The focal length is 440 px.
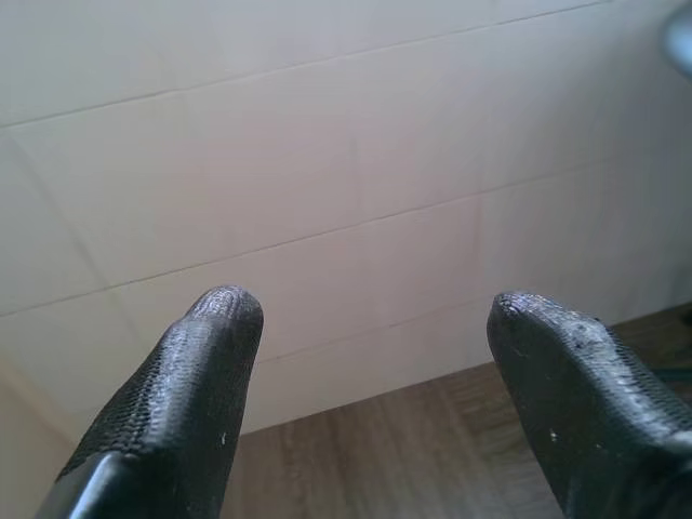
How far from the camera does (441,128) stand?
60.5 centimetres

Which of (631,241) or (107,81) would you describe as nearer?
(107,81)

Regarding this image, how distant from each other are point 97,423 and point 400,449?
2.948 ft

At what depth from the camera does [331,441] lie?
902 mm

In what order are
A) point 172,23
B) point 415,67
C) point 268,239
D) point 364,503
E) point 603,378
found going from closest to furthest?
1. point 603,378
2. point 172,23
3. point 415,67
4. point 268,239
5. point 364,503

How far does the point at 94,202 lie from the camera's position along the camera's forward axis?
56.2cm

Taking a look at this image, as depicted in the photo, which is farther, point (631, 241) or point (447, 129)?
point (631, 241)

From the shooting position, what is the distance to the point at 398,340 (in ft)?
2.886

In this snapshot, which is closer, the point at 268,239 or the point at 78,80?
the point at 78,80

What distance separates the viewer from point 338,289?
0.759 m

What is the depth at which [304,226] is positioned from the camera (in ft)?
2.162

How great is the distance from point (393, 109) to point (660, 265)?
2.389ft

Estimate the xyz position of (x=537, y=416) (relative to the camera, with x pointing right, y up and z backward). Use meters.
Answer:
(0.036, -0.029, -0.082)

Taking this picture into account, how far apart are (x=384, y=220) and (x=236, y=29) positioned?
333 millimetres

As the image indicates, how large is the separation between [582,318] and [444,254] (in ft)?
2.293

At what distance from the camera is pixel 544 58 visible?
1.890ft

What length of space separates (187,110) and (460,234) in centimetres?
46.0

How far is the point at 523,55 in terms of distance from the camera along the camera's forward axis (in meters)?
0.567

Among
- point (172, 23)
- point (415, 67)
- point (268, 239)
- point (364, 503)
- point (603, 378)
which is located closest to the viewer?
point (603, 378)

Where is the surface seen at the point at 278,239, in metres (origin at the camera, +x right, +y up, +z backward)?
(-0.104, 0.035, -0.662)

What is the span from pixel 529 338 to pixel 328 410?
3.055ft

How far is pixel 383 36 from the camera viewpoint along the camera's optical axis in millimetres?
514

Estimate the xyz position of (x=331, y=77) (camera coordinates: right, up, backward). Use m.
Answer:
(-0.020, 0.225, -0.529)
